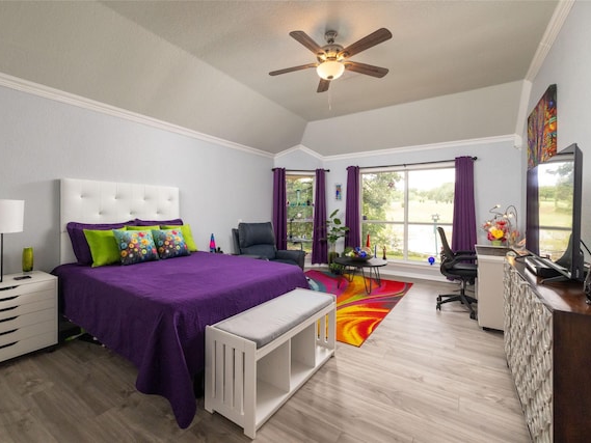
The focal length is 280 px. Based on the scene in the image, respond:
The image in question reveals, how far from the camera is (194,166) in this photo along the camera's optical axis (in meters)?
4.06

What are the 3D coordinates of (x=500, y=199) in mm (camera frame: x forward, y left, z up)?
(4349, -3092, 330)

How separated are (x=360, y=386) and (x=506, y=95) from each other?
13.0 feet

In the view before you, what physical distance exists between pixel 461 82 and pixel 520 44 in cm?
81

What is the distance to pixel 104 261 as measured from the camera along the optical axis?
101 inches

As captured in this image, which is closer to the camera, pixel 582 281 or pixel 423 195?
pixel 582 281

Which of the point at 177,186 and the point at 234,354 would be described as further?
the point at 177,186

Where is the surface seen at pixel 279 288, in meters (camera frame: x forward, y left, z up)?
(2.32, 0.13, -0.56)

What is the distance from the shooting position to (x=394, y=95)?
12.8 ft

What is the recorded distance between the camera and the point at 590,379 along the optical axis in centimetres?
103

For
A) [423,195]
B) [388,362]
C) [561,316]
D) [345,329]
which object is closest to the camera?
[561,316]

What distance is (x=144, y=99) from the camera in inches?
124

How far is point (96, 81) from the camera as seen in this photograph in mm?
2733

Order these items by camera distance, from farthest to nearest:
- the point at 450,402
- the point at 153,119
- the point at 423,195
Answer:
the point at 423,195 → the point at 153,119 → the point at 450,402

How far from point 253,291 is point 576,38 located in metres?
2.85

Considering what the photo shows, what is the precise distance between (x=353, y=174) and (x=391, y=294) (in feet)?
7.82

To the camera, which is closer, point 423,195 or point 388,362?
point 388,362

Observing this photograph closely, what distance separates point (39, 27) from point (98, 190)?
1.45 metres

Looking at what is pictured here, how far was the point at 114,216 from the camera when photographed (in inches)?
122

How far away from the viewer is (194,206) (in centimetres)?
407

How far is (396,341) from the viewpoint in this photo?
257 cm

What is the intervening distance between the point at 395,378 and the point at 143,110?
3738mm

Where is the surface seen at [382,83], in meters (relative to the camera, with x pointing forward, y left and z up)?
(3.52, -1.08, 1.72)
